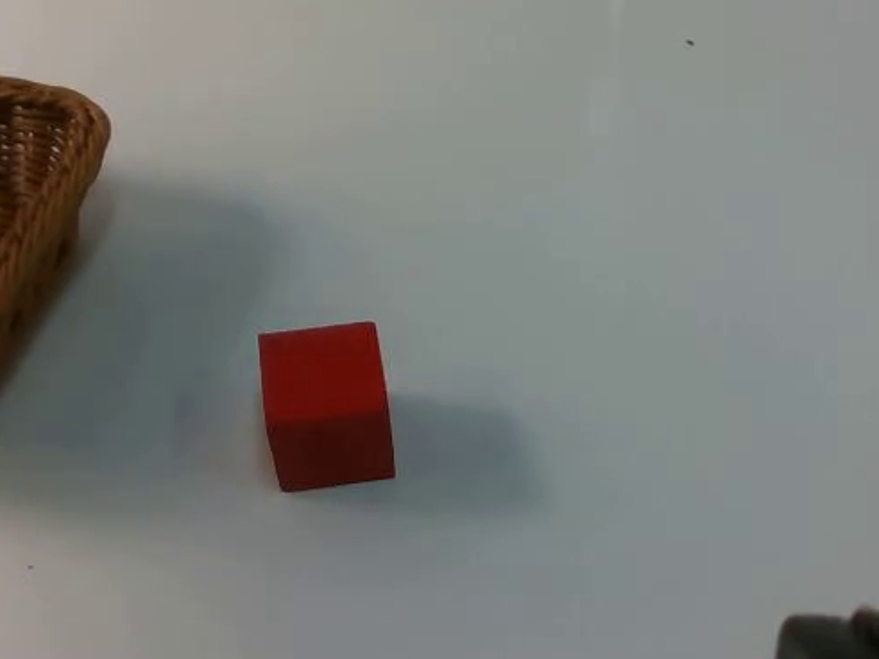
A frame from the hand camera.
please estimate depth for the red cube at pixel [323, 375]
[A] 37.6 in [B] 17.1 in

B

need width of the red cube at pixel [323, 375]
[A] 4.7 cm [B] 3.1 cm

A

